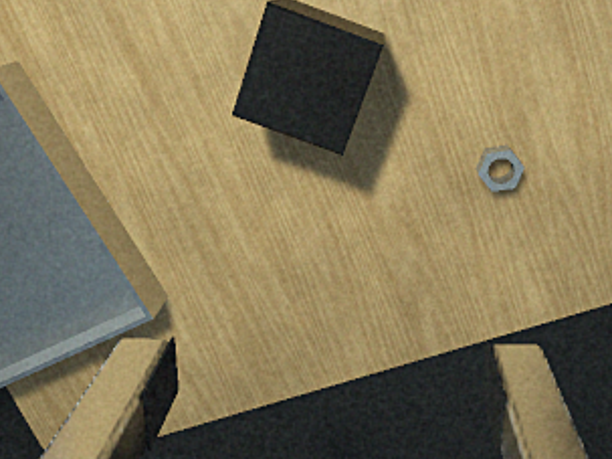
Q1. Give me the in-plane correction for aiming the gripper at the cube @ [308, 73]. Tell me briefly.
A1. Move 1.6 cm to the left and 5.7 cm up.

Q2. Would the gripper still be short of the nut @ [507, 176] after advancing 24 cm in the direction it points?
A2. no

Q3. What advance is still needed to bring the fingertips level with point [45, 182]? Tell me briefly.
A3. Around 16.5 cm to go.

Q4. With a tolerance of 4 cm, is the gripper pointed at the nut @ [507, 176]?
A4. no

